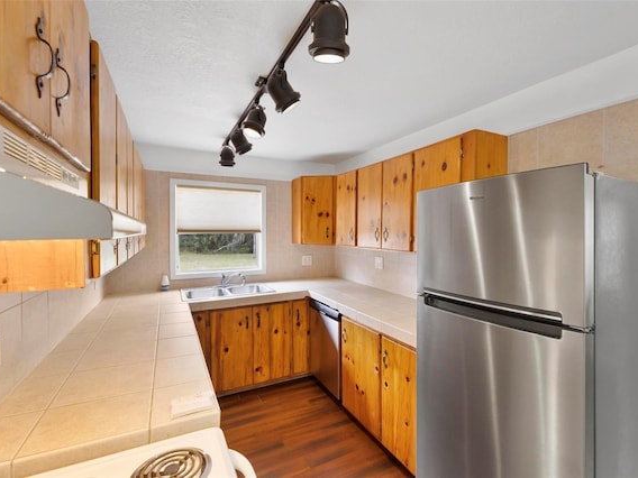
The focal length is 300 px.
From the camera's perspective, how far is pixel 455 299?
4.46ft

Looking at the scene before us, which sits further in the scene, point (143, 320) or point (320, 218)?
point (320, 218)

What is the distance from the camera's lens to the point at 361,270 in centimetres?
336

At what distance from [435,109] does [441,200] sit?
3.15ft

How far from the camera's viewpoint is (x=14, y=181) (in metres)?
0.31

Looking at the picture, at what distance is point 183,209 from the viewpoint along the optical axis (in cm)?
323

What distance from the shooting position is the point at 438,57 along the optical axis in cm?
144

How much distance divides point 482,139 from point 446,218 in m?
0.69

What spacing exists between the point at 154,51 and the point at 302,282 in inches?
102

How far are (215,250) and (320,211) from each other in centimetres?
125

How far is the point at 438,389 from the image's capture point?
1418 mm

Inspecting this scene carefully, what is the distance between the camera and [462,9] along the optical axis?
113 centimetres

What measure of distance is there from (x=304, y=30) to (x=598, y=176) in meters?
1.16

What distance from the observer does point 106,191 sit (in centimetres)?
109

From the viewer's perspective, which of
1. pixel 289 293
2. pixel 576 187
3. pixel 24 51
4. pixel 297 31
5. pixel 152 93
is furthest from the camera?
pixel 289 293

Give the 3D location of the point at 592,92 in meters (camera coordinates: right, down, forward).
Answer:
(1.36, -0.73, 1.46)

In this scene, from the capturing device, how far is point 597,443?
3.12 feet

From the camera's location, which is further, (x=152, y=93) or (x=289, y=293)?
(x=289, y=293)

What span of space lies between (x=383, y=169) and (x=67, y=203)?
228cm

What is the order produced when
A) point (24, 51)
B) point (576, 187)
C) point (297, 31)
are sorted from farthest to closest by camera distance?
point (297, 31) → point (576, 187) → point (24, 51)

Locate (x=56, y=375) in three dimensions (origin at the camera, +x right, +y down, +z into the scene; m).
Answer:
(-1.07, 0.56, 1.28)

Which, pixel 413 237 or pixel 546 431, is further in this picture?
pixel 413 237

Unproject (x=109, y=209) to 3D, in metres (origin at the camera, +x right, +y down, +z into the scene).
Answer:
(-0.31, -0.04, 0.47)
